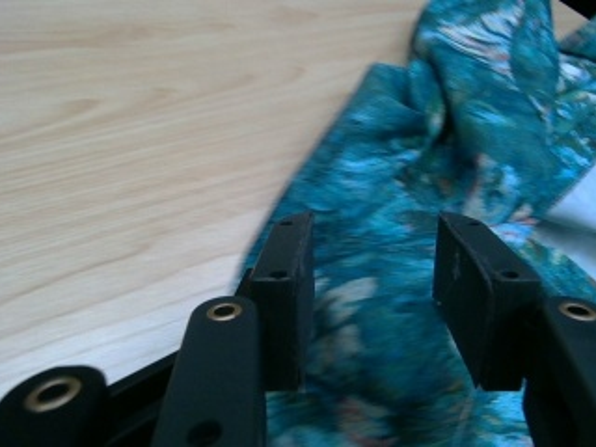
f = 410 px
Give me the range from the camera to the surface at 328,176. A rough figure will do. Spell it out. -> Nineteen centimetres.
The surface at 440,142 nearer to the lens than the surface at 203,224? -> No.
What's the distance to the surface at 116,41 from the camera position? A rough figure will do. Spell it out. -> Twenty-four centimetres.
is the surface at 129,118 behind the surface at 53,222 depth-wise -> Yes.
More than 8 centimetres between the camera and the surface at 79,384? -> No.
